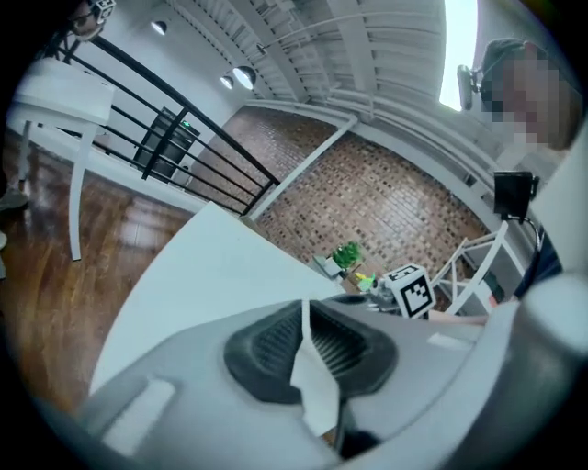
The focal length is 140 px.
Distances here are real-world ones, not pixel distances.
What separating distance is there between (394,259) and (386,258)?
0.278ft

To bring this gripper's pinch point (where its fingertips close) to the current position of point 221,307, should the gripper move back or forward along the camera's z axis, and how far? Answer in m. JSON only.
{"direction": "forward", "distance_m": 0.091}

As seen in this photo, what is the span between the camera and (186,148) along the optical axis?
12.799 ft

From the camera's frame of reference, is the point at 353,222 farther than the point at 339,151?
No

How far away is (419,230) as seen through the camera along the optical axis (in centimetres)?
116.0

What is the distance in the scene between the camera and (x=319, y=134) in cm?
201.1

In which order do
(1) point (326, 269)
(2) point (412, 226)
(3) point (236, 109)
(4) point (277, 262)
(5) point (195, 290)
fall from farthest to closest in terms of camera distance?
(3) point (236, 109) → (2) point (412, 226) → (1) point (326, 269) → (4) point (277, 262) → (5) point (195, 290)

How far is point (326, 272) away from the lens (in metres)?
0.89

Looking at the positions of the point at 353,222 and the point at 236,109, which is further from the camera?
the point at 236,109

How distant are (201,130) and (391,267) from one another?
653.3cm

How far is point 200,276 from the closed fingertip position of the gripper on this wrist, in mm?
212

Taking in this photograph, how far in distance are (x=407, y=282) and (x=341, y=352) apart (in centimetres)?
15.8

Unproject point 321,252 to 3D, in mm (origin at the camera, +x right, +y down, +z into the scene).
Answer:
(256, 256, 1554)

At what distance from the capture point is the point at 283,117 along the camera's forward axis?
102.25 inches

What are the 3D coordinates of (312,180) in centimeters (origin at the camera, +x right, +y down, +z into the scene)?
(19.4, -69.3, 183.4)

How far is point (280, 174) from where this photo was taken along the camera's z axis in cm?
212.5

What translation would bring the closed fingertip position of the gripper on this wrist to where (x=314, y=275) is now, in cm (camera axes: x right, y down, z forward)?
(7.5, 18.3, 58.6)

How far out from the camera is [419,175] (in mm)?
1250

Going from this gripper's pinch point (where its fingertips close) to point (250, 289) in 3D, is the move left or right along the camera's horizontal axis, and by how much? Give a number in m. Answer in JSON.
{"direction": "left", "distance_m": 0.117}

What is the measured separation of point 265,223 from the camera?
1.98m

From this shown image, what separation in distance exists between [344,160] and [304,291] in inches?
71.01

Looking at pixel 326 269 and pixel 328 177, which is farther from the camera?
pixel 328 177

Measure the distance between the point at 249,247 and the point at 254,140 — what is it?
3282mm

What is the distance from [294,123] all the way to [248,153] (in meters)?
1.65

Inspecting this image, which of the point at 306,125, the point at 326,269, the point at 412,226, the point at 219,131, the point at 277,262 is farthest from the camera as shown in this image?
the point at 306,125

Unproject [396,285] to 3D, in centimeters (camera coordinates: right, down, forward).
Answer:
(13.9, 7.9, 16.6)

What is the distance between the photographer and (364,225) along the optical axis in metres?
1.43
